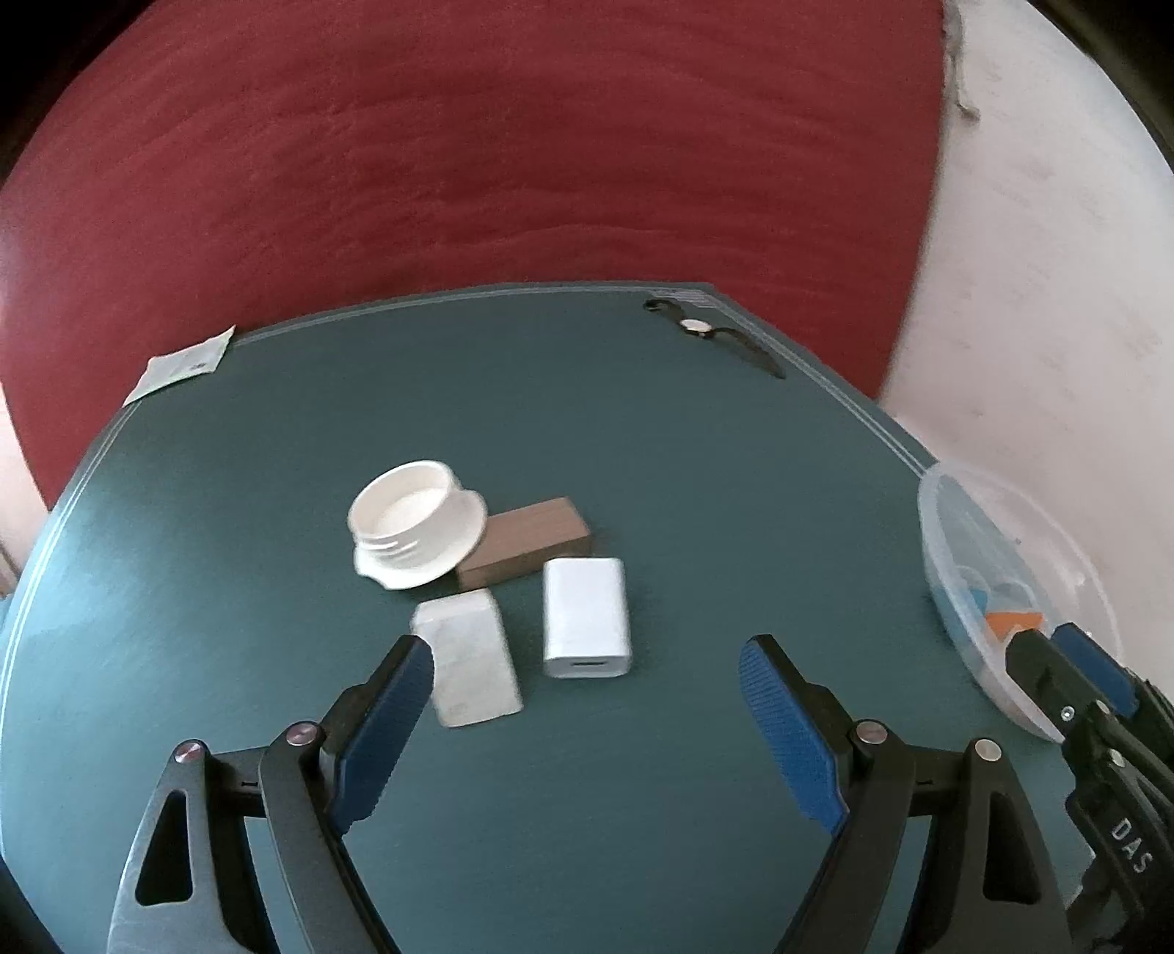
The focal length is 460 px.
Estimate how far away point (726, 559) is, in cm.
21.3
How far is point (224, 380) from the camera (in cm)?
31.6
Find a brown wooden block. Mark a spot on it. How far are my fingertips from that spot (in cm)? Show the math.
Where the fingertips would meet: at (589, 634), depth ~ 13.1 cm
Brown wooden block: at (519, 541), depth ~ 19.2 cm
Forward = object depth - fingertip depth = 19.2 - 13.1 = 6.1 cm
Right of the fingertips ~ -3.0 cm
Down from the fingertips ~ -2.4 cm
Distance = sqrt(forward**2 + right**2 + down**2) = sqrt(6.1**2 + (-3.0)**2 + (-2.4)**2) = 7.2 cm
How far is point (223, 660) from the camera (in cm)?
14.4
